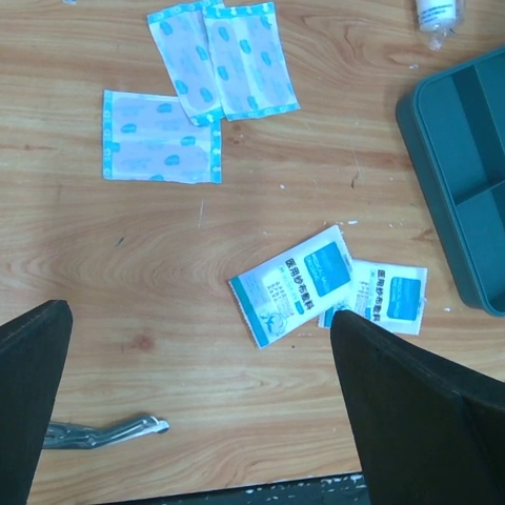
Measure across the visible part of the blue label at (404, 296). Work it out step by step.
Real size ≈ 3.5 cm
Endpoints: (402, 318), (406, 279)
Size in the image = √((406 - 402)² + (318 - 279)²) = 39 px
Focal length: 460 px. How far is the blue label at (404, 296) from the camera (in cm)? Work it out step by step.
Depth = focal length × real size / size in the image = 460 × 3.5 / 39 = 41.3 cm
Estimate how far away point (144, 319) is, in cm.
33.2
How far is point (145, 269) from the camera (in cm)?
33.2
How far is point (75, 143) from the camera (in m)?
0.32
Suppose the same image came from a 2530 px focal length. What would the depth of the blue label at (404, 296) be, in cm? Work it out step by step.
Depth = focal length × real size / size in the image = 2530 × 3.5 / 39 = 227.1 cm
